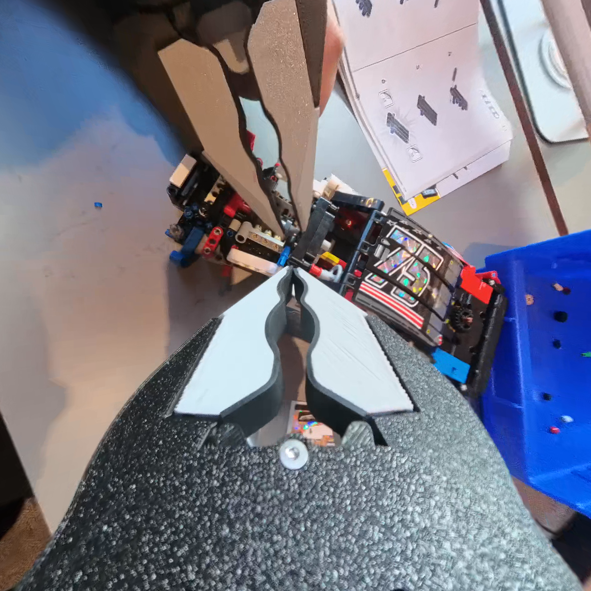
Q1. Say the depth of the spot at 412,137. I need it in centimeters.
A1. 26.9 centimeters

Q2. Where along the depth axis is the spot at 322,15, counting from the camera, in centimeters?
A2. 10.8 centimeters

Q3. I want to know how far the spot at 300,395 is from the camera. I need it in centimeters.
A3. 21.3 centimeters

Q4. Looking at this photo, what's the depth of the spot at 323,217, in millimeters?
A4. 178 millimeters

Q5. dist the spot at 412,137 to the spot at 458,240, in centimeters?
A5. 12.3 centimeters

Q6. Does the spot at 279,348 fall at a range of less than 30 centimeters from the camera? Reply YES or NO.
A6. YES

